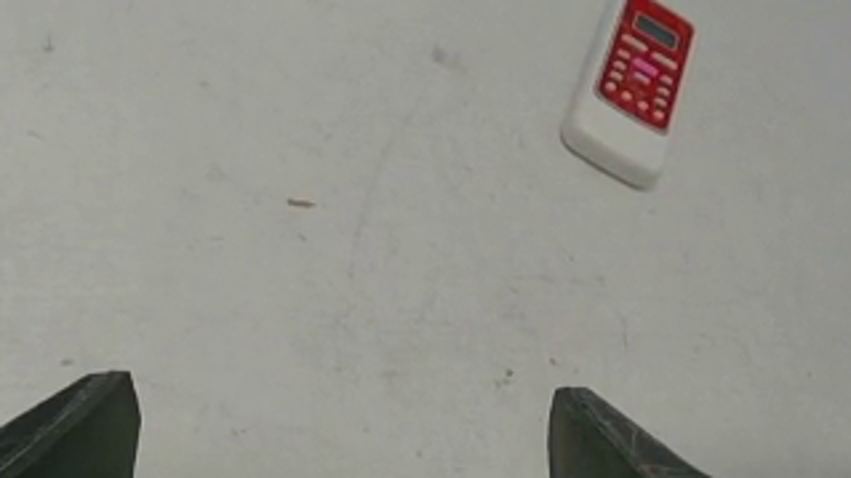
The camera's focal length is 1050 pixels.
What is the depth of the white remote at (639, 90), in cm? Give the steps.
Physical span ≈ 5.1 cm
Edge pixels: (584, 69), (673, 103)
Apparent span = √((673 − 584)² + (103 − 69)²) = 95 px
Depth = focal length × physical span / apparent span = 1050 × 5.1 / 95 = 56.4 cm
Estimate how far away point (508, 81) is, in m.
0.528
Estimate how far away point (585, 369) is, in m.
0.455
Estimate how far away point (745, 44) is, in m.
0.621
